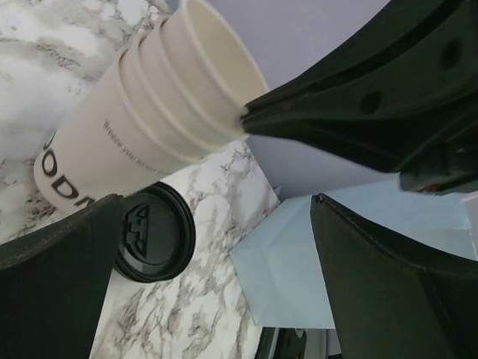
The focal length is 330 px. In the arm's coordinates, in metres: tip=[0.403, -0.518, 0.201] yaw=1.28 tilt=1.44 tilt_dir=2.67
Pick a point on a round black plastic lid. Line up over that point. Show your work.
Round black plastic lid: pixel (156, 248)
Where the gripper would land: (215, 200)
Gap right in the picture ≈ 0.107 m (measured in the arm's xy plane; from this camera angle, the point appears left of the landing spot)
Gap up in the picture ≈ 0.016 m (measured in the arm's xy plane; from this camera angle, the point appears below the landing spot)
Picture right, in the arm's axes = (cos(yaw), sin(yaw)) = (cos(1.28), sin(1.28)) = (0.287, 0.958)
Picture up, in the arm's axes = (-sin(yaw), cos(yaw)) = (-0.958, 0.287)
Move = gap right * picture right + gap up * picture up = 0.107 * (0.287, 0.958) + 0.016 * (-0.958, 0.287) = (0.015, 0.107) m
Goal = tip + move = (0.403, -0.518) + (0.015, 0.107) = (0.418, -0.411) m
Length of the move = sqrt(0.015^2 + 0.107^2) = 0.108 m
Lined up to begin with (within 0.02 m)? 0.108 >= 0.02, so no
